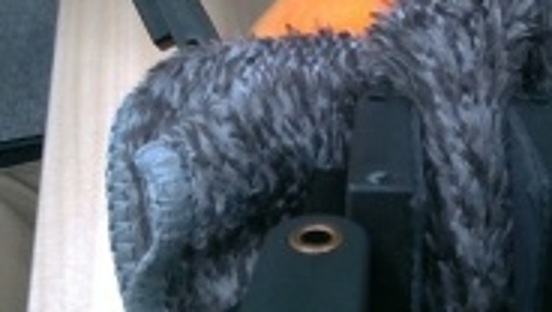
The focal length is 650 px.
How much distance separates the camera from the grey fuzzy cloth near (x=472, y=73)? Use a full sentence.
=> The distance between the lens and the grey fuzzy cloth near (x=472, y=73) is 3.4 inches.
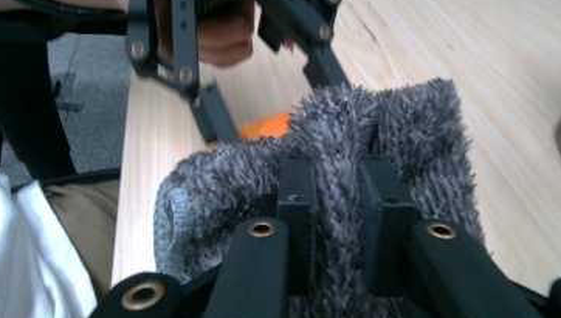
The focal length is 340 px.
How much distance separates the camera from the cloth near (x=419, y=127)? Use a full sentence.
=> The distance between the lens and the cloth near (x=419, y=127) is 3.4 inches.
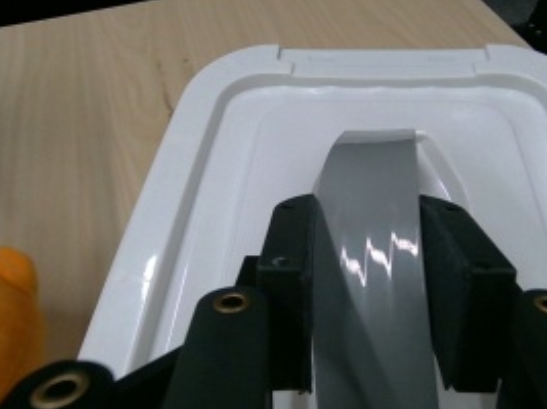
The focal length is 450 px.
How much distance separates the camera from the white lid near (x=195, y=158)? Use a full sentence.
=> The distance between the lens and the white lid near (x=195, y=158) is 6.7 inches.
